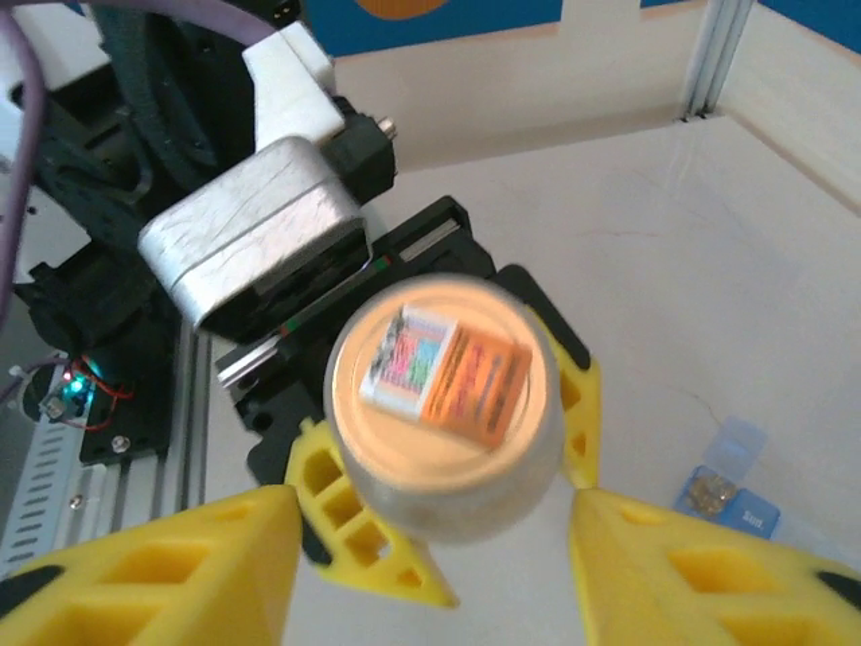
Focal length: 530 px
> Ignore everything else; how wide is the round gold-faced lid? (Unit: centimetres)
3.7 cm
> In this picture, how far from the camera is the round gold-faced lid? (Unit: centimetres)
8.4 cm
